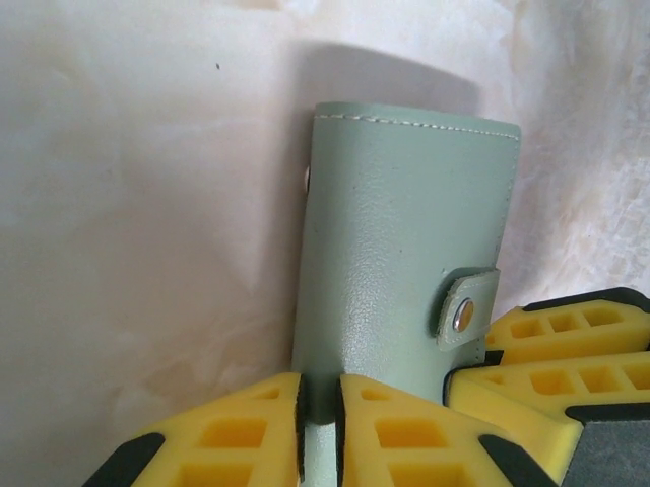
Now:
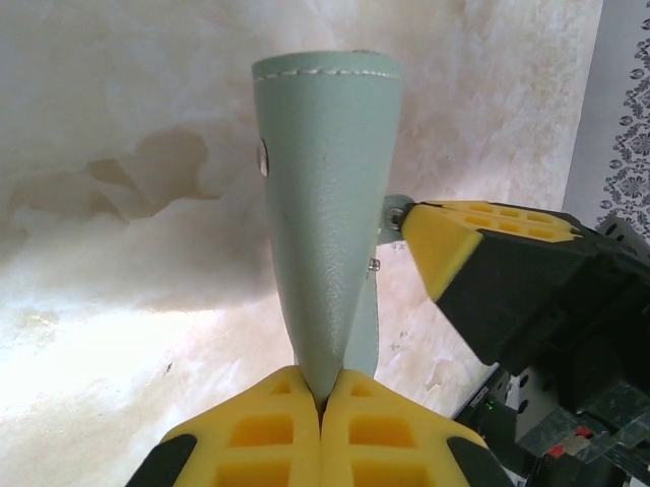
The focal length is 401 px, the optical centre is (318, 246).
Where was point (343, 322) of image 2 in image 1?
moved
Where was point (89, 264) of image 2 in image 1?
hidden
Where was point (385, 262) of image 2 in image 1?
hidden
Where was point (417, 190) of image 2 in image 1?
[559, 276]
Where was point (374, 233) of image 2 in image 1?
moved
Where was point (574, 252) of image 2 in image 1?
moved
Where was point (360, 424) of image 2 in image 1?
on the gripper
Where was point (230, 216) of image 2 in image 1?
hidden
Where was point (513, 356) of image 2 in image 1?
out of view
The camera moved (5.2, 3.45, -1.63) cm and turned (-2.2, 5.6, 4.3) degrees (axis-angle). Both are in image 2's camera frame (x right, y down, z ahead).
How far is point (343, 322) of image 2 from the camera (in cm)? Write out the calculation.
Match in image 1: it moved, so can't triangulate
Estimated depth: about 8.0 cm
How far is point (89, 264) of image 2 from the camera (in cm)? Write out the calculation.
Match in image 1: hidden, so can't triangulate
Estimated depth: about 12.1 cm
